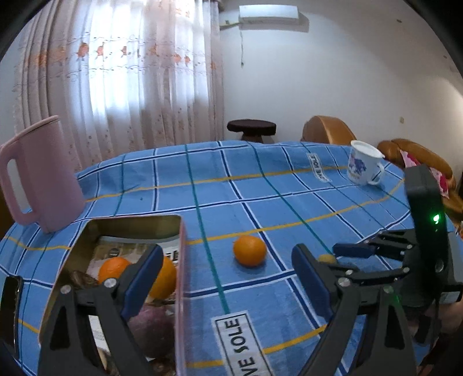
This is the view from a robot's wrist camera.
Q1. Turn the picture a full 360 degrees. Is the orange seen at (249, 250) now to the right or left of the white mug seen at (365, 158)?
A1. left

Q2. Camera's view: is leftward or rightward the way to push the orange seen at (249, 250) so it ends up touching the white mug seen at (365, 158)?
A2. rightward

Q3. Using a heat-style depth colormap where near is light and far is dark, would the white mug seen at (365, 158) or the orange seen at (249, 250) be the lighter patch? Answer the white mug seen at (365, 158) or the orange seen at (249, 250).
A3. the orange

